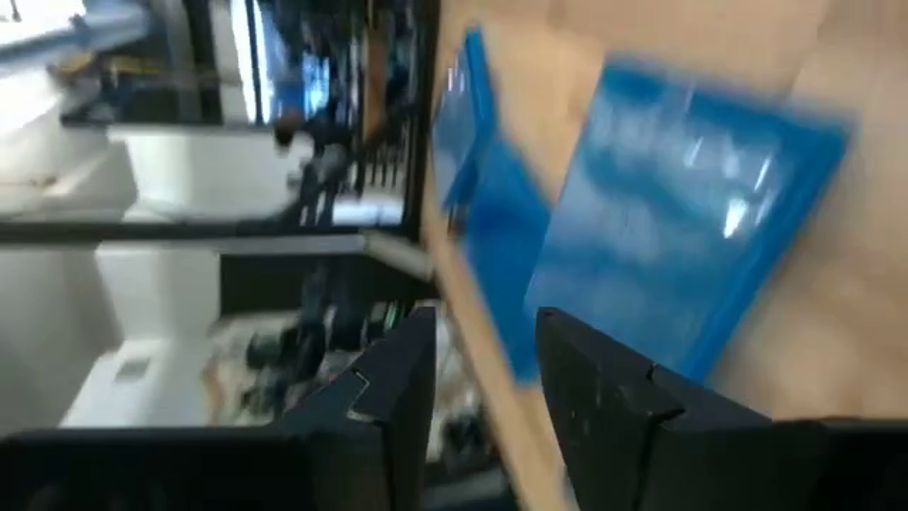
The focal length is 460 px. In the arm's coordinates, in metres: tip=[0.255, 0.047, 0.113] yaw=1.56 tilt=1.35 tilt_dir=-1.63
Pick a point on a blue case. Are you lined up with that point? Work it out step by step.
Blue case: pixel (704, 165)
Spot straight below the gripper: (897, 291)
Gap right in the picture: about -0.072 m
Gap up in the picture: about 0.029 m
Picture right, in the arm's axes = (cos(yaw), sin(yaw)) = (cos(1.56), sin(1.56)) = (0.011, 1.000)
Picture up, in the arm's axes = (-sin(yaw), cos(yaw)) = (-1.000, 0.011)
Move = gap right * picture right + gap up * picture up = -0.072 * (0.011, 1.000) + 0.029 * (-1.000, 0.011) = (-0.030, -0.072) m
New position = tip + move = (0.255, 0.047) + (-0.030, -0.072) = (0.225, -0.025) m
Length of the move = sqrt((-0.030)^2 + (-0.072)^2) = 0.078 m
Lined up (within 0.02 m)? 0.078 >= 0.02, so no
